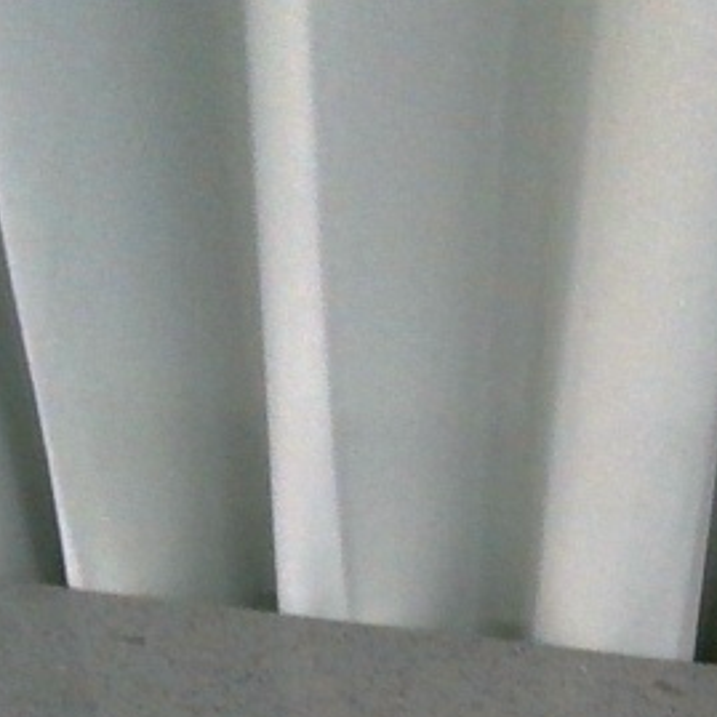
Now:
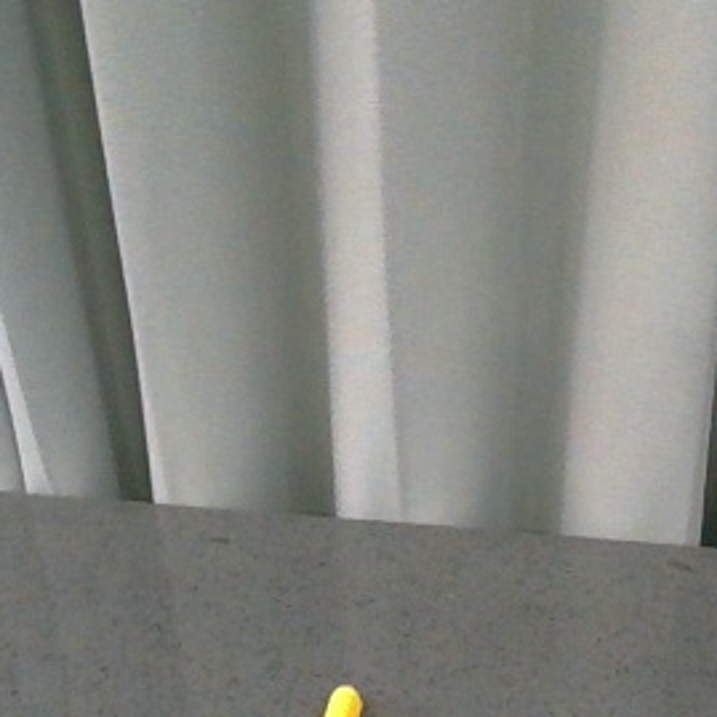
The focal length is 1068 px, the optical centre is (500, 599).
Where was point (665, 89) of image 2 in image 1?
[664, 137]
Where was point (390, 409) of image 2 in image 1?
[335, 495]
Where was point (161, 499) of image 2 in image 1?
[75, 583]
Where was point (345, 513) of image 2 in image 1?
[285, 605]
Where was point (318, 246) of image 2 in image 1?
[254, 304]
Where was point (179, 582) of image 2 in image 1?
[77, 695]
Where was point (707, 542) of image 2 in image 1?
[703, 650]
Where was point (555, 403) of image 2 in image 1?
[530, 491]
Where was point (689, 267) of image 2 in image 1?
[688, 347]
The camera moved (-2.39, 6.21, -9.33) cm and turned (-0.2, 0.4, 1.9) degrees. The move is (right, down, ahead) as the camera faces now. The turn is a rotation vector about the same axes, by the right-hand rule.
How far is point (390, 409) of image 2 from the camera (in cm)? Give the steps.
Same point in image 1: (335, 495)
Lens distortion: small
With the camera's turn undone = (335, 495) rotated by (0.2, -0.4, -1.9) degrees = (324, 497)
Shift in y = 497 - 409 = 88 px
Pixels from centre = 497 - 599 = -102 px
Depth = (focal length · move down - pixels from centre · move ahead) / shift = (1068 · 6.21 - (-102) · (-9.33)) / 88 = (6632.28 - 951.66) / 88 = 5680.62 / 88 = 64.6 cm
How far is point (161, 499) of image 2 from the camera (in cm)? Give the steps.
Same point in image 1: (75, 583)
Lens distortion: small
With the camera's turn undone = (75, 583) rotated by (0.2, -0.4, -1.9) degrees = (66, 593)
Shift in x = 66 - 161 = -95 px
Pixels from centre = 66 - 500 = -434 px
Depth = (focal length · move right - pixels from centre · move ahead) / shift = (1068 · (-2.39) - (-434) · (-9.33)) / (-95) = (-2552.52 - 4049.22) / (-95) = -6601.74 / (-95) = 69.5 cm
